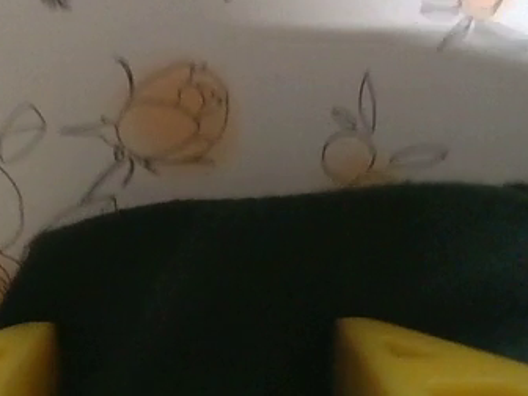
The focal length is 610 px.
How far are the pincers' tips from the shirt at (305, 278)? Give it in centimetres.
Approx. 2.1cm
